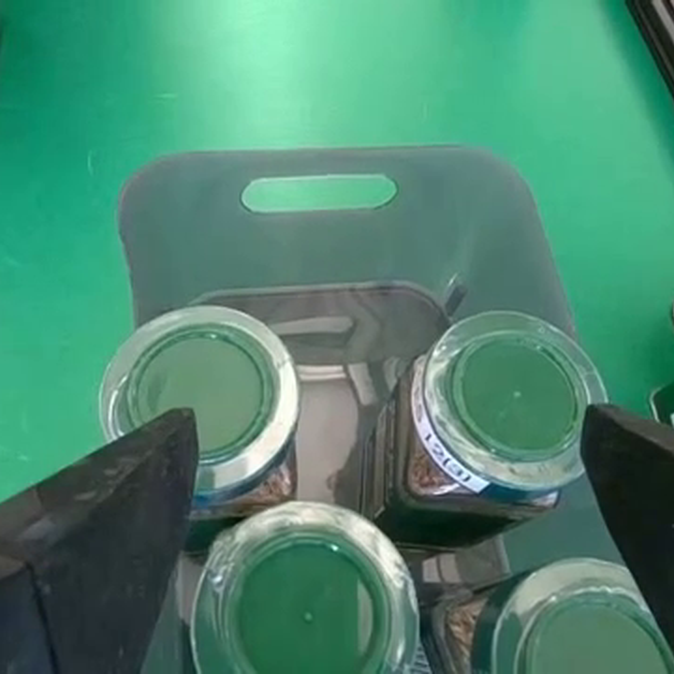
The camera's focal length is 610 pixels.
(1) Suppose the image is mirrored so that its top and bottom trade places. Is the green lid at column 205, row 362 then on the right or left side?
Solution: left
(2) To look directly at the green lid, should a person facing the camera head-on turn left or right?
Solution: right
